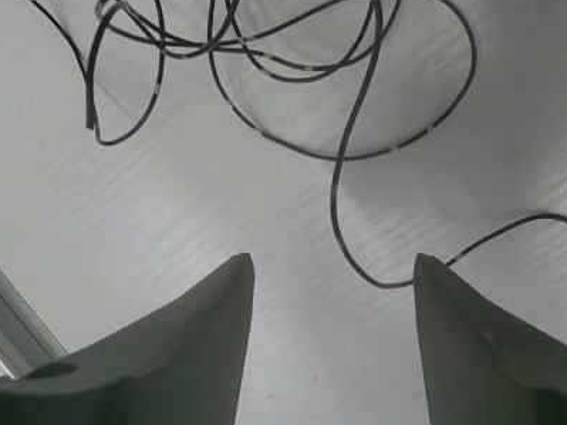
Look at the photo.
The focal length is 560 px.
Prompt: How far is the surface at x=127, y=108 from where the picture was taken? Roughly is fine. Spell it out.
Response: Two hundred millimetres

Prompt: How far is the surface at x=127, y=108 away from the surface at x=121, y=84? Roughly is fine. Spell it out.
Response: Eight millimetres

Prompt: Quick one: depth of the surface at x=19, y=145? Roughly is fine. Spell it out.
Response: Two hundred twenty-two millimetres

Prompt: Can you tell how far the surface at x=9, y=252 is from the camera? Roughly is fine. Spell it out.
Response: Two hundred forty-five millimetres

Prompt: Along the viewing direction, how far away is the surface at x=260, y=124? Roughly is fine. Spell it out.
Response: One hundred eighty-four millimetres

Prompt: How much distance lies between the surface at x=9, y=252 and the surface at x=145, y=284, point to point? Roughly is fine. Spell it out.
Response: Sixty-five millimetres

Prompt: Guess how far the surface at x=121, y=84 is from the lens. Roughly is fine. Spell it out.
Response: One hundred ninety-seven millimetres

